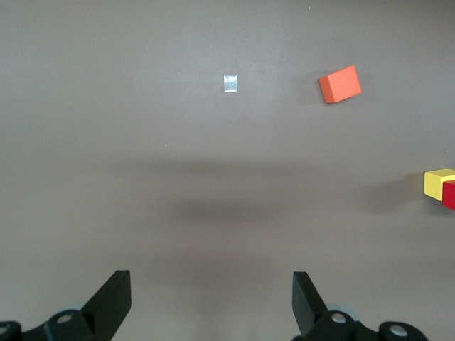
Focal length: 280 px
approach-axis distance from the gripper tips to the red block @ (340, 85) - 32.8cm.
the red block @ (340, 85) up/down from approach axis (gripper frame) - Up: 18.7cm.
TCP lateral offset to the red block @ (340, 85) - Right: 20.1cm.
